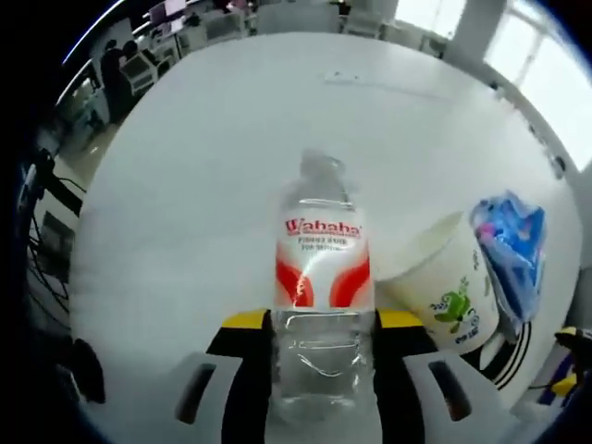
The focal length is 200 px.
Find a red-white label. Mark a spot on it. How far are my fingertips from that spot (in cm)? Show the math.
Where the fingertips would meet: pixel (310, 303), depth ≈ 12.4 cm
Red-white label: pixel (321, 256), depth ≈ 9.1 cm
Forward = object depth - fingertip depth = 9.1 - 12.4 = -3.3 cm
Right of the fingertips ≈ 0.6 cm
Down from the fingertips ≈ -3.7 cm
Total distance = sqrt(forward^2 + right^2 + down^2) = sqrt((-3.3)^2 + 0.6^2 + (-3.7)^2) = 5.0 cm
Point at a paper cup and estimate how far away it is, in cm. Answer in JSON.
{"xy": [440, 281], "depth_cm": 8.4}
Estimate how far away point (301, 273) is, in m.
0.09
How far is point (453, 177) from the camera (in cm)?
19.6
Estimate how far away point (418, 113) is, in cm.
25.0
